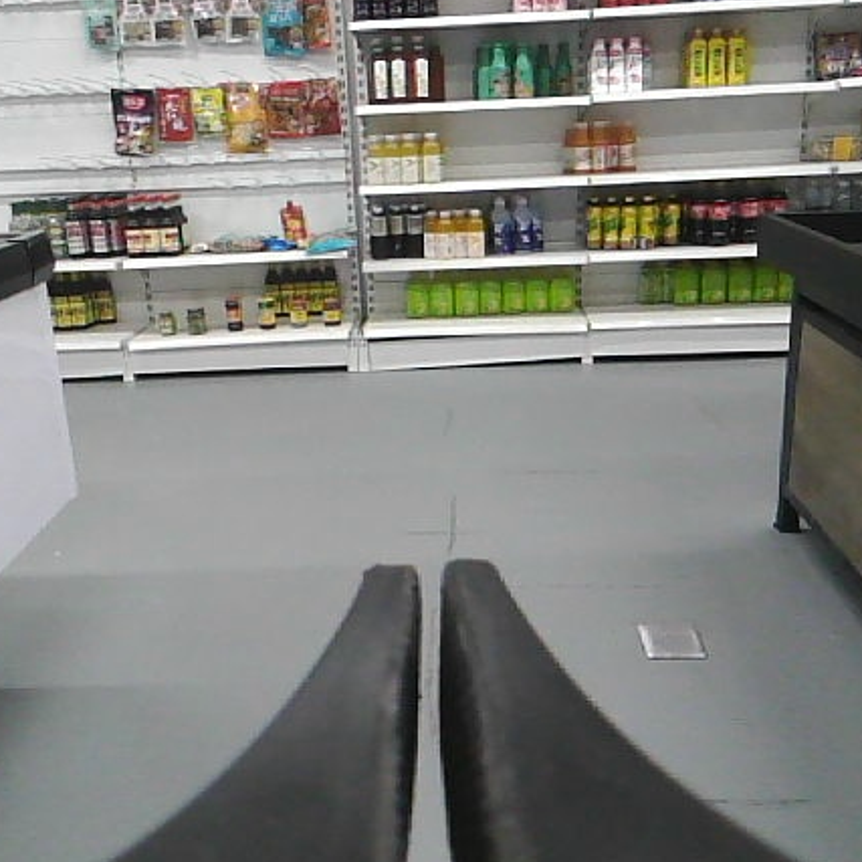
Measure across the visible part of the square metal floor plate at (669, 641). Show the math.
True size ≈ 11.4 cm
Endpoints: (642, 641), (703, 641)
Size in the image = 703 - 642 = 61 px
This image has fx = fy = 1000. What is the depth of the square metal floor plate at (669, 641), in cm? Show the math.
Distance from the camera = focal length × true size / size in the image = 1000 × 11.4 / 61 = 186.9 cm
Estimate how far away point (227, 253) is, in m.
3.920
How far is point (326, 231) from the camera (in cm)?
415.6
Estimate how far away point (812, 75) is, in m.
3.876
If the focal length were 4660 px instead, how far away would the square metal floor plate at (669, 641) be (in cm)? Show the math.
Distance from the camera = focal length × true size / size in the image = 4660 × 11.4 / 61 = 870.9 cm
